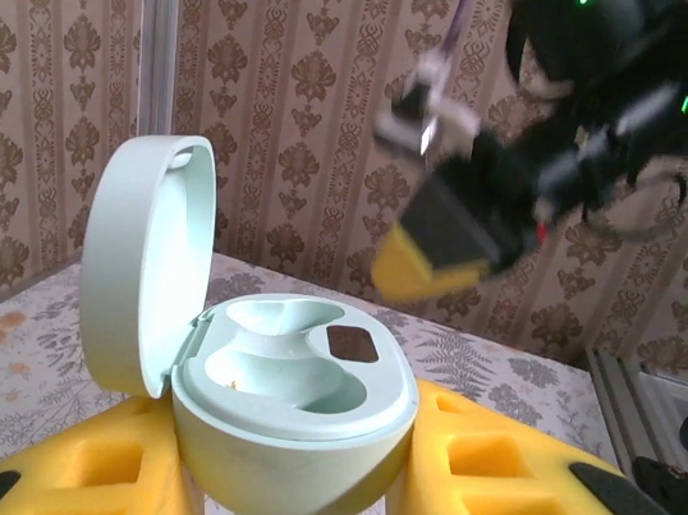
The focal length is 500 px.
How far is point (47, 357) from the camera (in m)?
0.53
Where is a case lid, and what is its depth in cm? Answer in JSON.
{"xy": [127, 350], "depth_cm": 6.6}
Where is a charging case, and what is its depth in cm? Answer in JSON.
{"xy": [294, 391], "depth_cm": 8.2}
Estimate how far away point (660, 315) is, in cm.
65.4
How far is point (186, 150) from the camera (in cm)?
8.2
